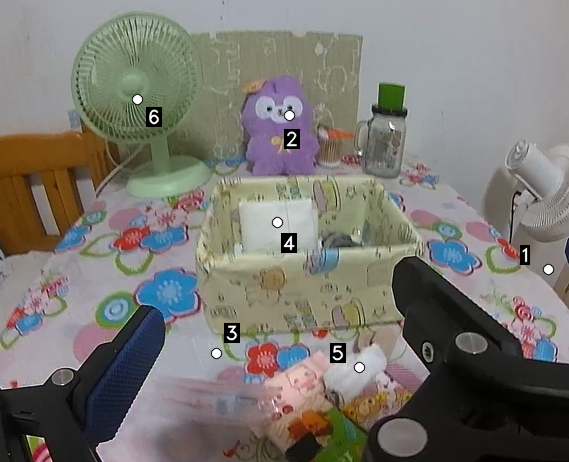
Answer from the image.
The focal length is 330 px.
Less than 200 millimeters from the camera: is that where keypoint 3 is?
No.
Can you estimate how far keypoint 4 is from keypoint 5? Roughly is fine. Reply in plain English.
About 190 millimeters, straight-line.
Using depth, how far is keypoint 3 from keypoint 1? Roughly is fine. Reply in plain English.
Looks like 1482 millimeters.
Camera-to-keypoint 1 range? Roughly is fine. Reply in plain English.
Maybe 1102 millimeters.
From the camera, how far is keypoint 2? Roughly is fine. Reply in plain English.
I'd say 596 millimeters.
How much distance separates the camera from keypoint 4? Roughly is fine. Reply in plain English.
Approximately 377 millimeters.
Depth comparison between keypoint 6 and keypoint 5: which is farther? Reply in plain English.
The farther one is keypoint 6.
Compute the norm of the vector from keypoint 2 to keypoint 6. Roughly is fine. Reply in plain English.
About 287 millimeters, straight-line.
